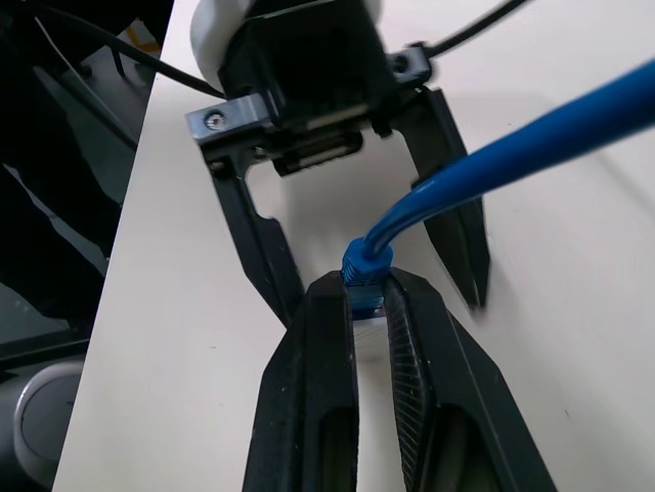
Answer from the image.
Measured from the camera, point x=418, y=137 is 5.5 inches away.
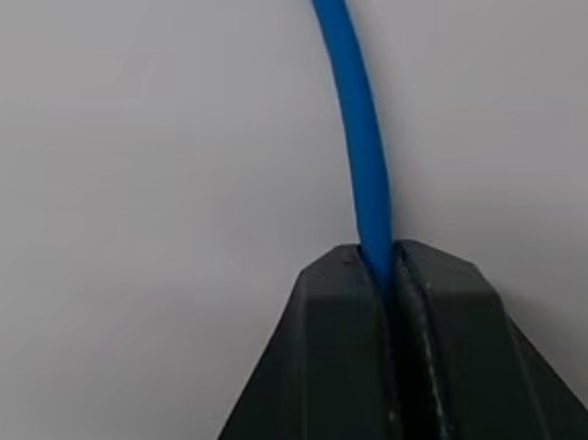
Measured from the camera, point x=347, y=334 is 2.8 inches away.
